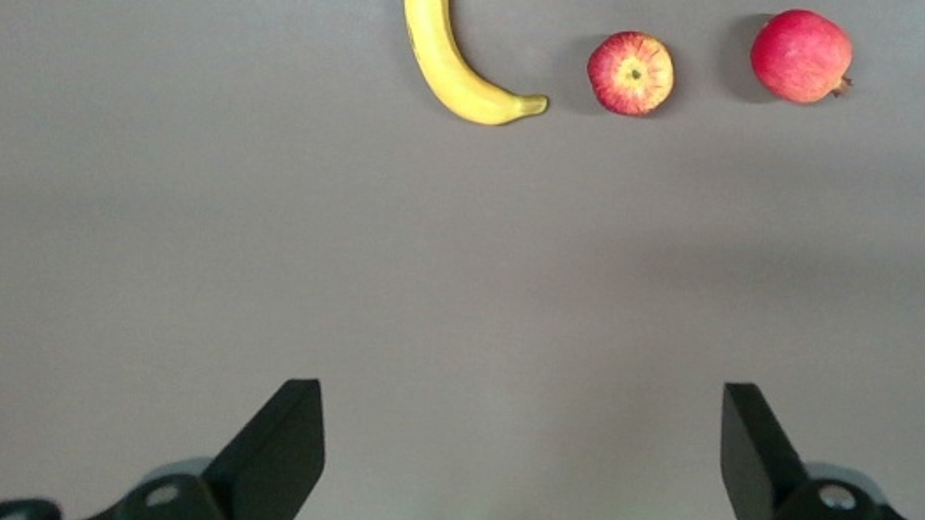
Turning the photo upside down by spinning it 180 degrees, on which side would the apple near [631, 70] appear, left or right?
left

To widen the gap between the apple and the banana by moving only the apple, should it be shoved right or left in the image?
right

